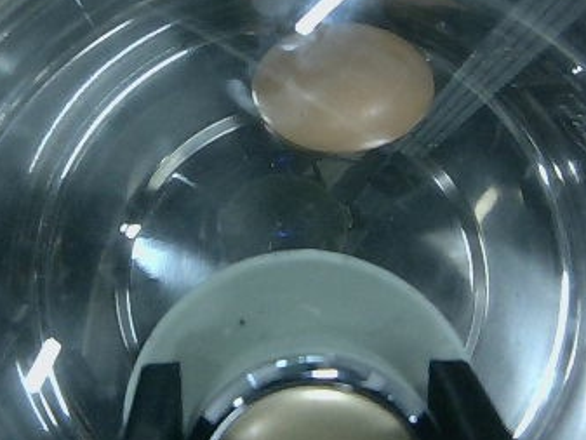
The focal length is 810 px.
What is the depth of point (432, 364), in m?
0.153
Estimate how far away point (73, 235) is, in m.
0.279
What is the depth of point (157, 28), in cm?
23.3
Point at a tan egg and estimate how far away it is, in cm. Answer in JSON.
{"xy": [341, 89], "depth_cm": 26.8}
